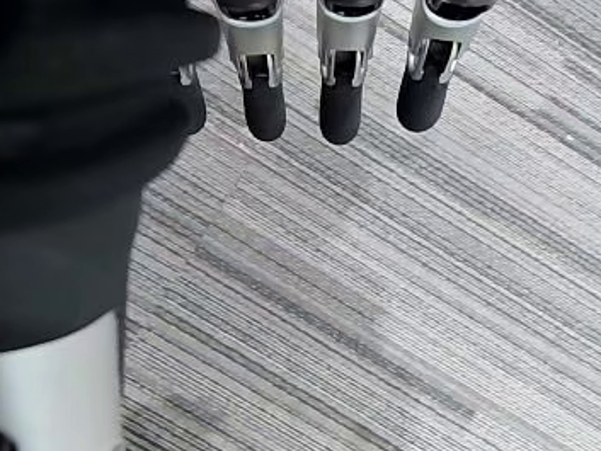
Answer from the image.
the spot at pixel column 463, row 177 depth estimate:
0.568 m
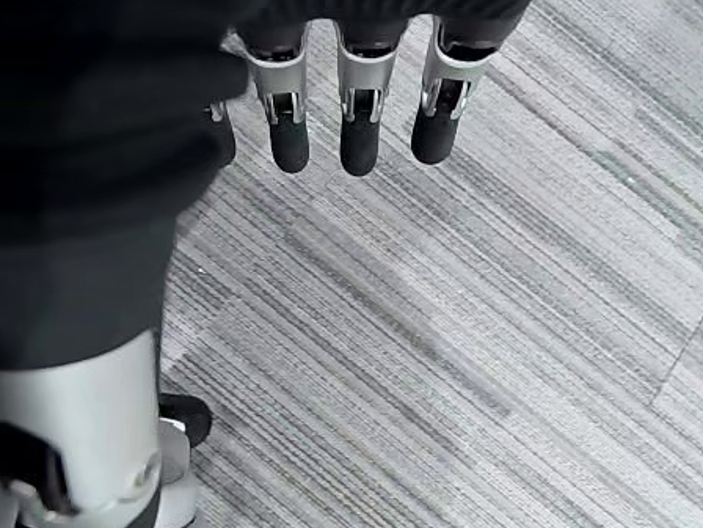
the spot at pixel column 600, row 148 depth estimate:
0.623 m
